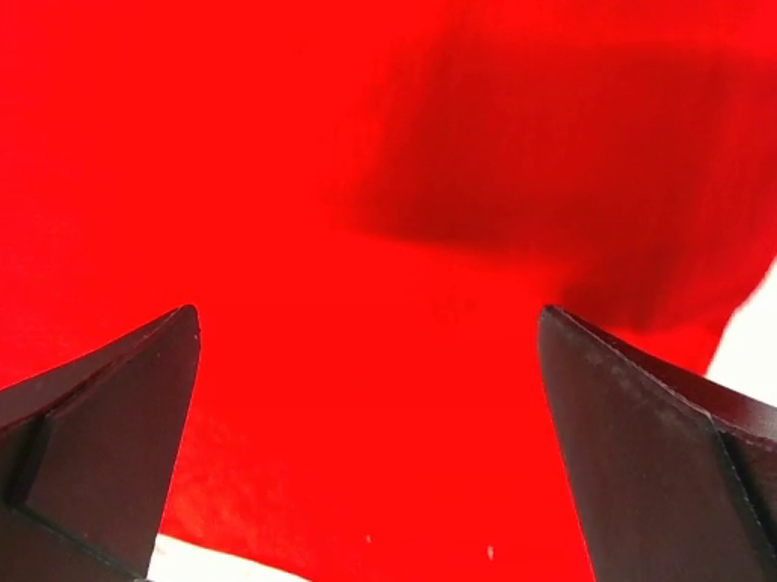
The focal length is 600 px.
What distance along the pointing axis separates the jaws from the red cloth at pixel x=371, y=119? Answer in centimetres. Approximately 3.3 centimetres.
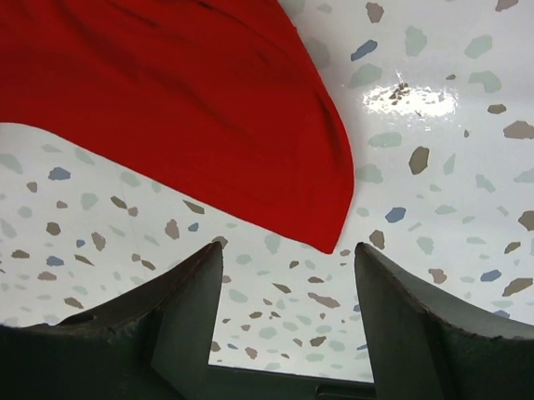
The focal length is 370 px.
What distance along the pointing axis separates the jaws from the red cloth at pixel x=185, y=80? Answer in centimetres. Approximately 12.0 centimetres.
